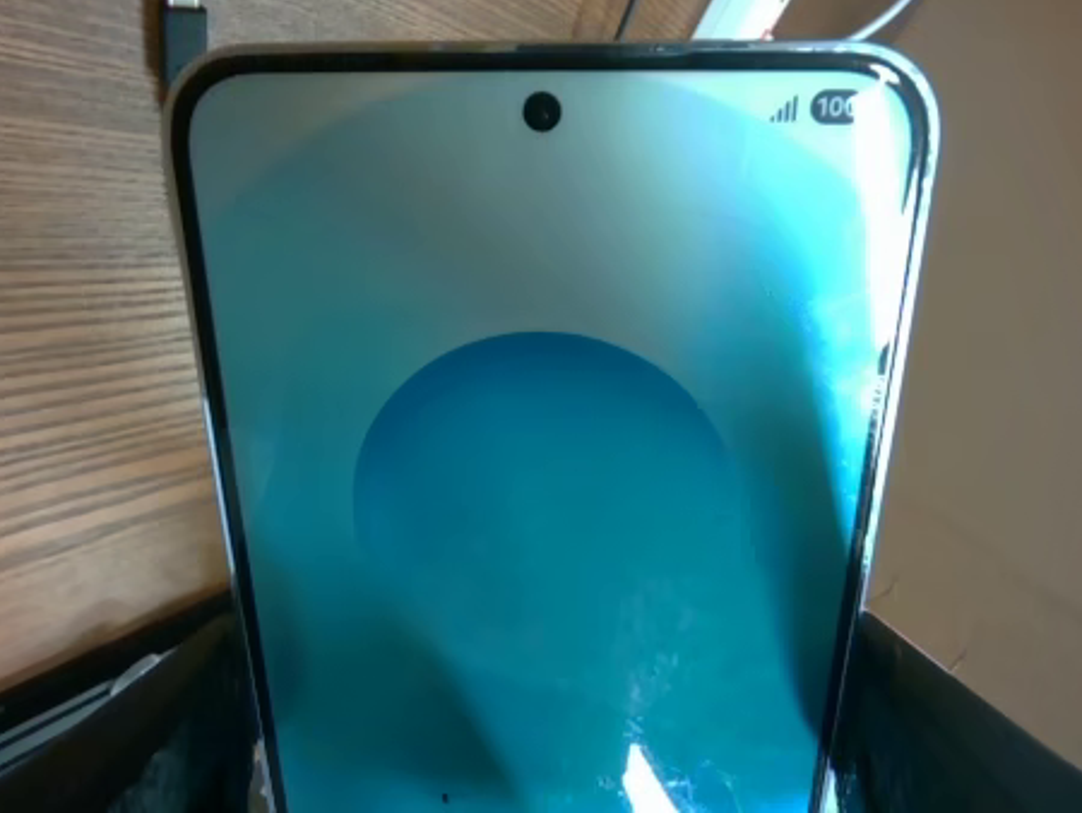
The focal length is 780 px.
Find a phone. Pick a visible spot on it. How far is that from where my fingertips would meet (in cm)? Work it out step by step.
Where the fingertips would meet: at (537, 657), depth: about 9.5 cm
Phone: at (551, 251), depth: about 7.1 cm
Forward = object depth - fingertip depth = 7.1 - 9.5 = -2.4 cm
Right of the fingertips: about 0.2 cm
Down from the fingertips: about -4.6 cm
Straight-line distance = sqrt(forward^2 + right^2 + down^2) = sqrt((-2.4)^2 + 0.2^2 + (-4.6)^2) = 5.2 cm
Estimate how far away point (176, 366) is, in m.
0.297
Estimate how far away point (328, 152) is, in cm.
6.8
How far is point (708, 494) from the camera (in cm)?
7.8
